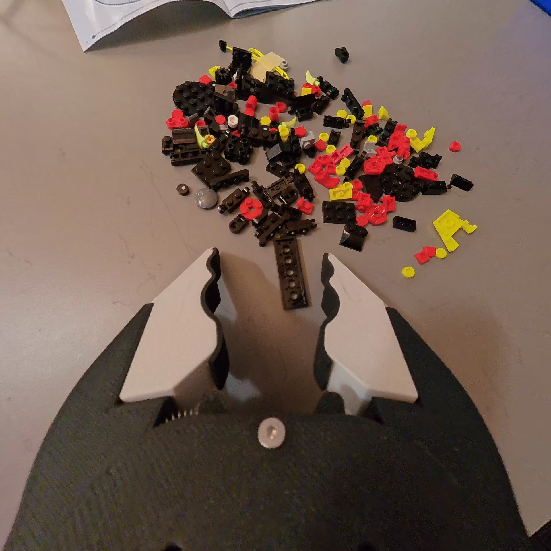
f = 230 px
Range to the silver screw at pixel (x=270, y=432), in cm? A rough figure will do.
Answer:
approximately 5 cm
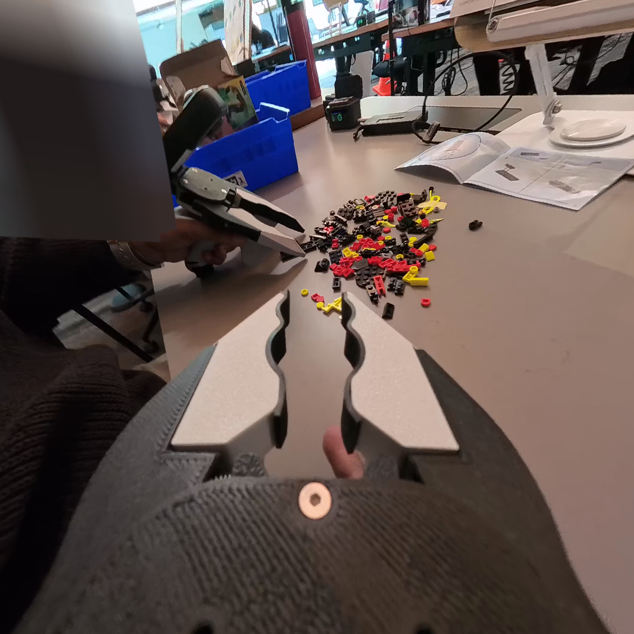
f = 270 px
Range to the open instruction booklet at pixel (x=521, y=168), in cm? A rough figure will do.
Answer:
approximately 34 cm
